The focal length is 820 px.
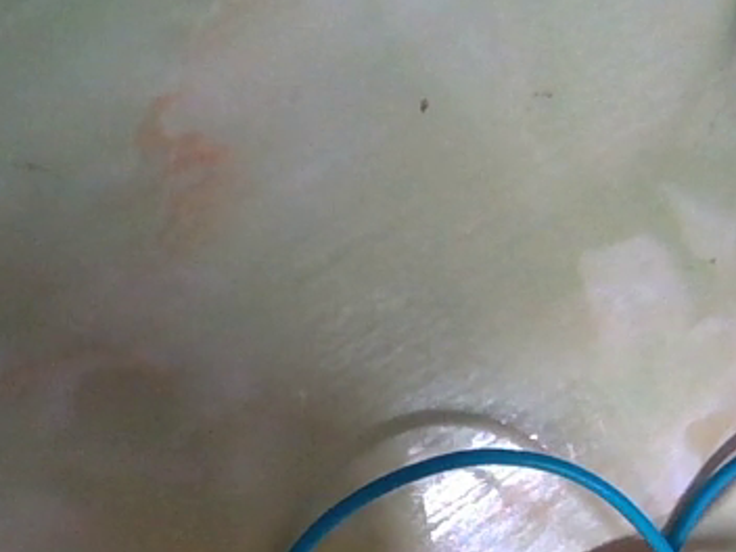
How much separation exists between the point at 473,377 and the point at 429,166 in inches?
0.99

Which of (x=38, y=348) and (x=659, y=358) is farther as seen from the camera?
(x=659, y=358)

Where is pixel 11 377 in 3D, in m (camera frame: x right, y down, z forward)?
(-0.035, 0.010, 0.079)

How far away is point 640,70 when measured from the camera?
99 millimetres

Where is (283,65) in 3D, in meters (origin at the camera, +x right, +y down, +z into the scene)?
(-0.009, -0.021, 0.085)

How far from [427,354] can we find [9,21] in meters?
0.05

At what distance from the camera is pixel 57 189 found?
0.08 m

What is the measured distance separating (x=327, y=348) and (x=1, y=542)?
0.04m

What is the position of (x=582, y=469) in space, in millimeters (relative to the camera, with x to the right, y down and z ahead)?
(27, 24, 102)

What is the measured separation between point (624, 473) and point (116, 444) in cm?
6.4

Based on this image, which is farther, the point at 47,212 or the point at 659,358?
the point at 659,358

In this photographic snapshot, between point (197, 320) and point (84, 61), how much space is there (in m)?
0.03

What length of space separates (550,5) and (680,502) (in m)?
0.07

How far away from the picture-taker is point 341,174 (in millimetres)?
88

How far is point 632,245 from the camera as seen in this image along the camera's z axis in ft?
0.34

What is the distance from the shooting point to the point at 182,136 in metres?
0.08

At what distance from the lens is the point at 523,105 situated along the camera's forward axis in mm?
95

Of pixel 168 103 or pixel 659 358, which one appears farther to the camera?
pixel 659 358

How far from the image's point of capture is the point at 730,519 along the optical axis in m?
0.11

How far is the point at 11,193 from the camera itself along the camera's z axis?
0.08 metres

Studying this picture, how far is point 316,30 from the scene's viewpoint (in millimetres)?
86
